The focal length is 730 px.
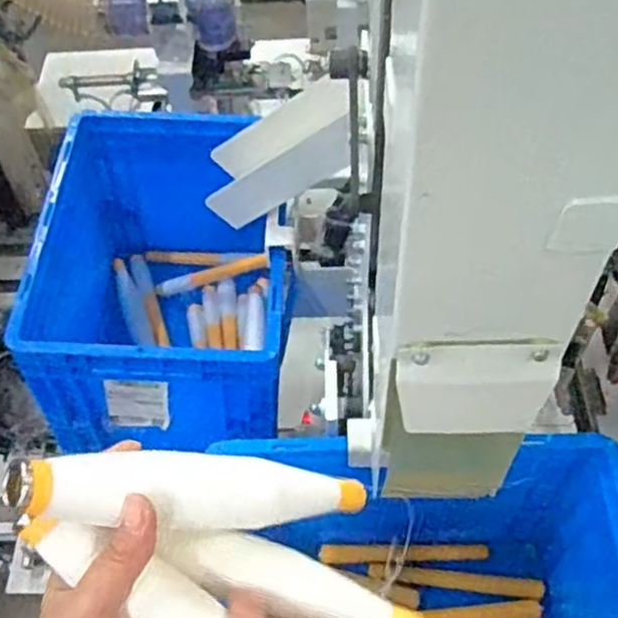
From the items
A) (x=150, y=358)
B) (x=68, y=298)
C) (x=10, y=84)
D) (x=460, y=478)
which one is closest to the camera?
(x=460, y=478)

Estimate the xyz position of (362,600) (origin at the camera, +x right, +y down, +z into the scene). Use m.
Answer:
(0.028, 0.155, 0.380)

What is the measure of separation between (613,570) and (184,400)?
1.624 ft

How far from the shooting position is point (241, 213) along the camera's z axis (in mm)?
857

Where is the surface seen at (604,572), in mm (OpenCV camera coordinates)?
(279, 250, 685)

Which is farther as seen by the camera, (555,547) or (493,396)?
(555,547)

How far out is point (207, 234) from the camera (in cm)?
124.2

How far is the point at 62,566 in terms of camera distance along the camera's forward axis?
310 millimetres

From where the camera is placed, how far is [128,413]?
887 mm

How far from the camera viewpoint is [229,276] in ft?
3.74

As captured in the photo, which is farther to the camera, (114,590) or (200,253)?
(200,253)

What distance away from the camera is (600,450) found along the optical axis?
27.19 inches

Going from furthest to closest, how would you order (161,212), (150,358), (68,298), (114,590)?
(161,212)
(68,298)
(150,358)
(114,590)

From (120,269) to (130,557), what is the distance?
88.2 centimetres

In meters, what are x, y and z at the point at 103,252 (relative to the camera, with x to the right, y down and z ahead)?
(-0.308, -0.084, 1.085)

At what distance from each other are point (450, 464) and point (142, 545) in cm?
41.8

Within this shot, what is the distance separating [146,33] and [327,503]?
3.233ft

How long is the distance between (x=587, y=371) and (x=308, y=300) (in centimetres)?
72.2

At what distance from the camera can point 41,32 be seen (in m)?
2.02

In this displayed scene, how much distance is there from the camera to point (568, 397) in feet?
4.48

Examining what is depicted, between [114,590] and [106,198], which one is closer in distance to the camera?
[114,590]

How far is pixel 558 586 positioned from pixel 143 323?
674 millimetres

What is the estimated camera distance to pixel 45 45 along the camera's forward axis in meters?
2.03
